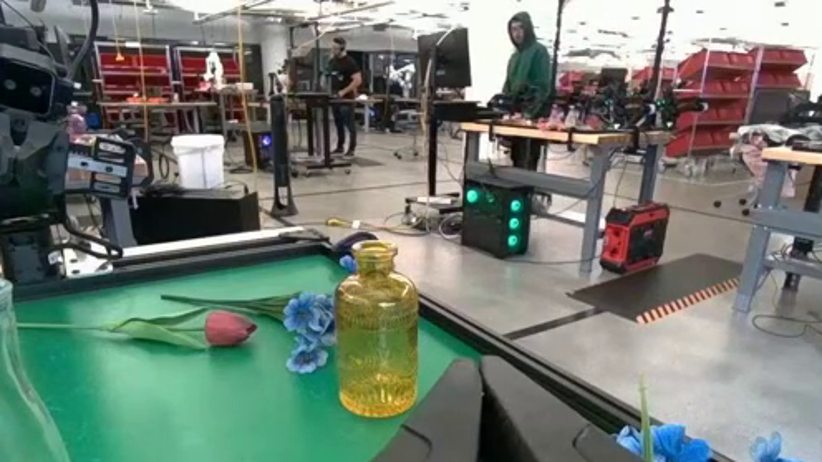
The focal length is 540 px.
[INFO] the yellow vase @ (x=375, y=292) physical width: 61 millimeters.
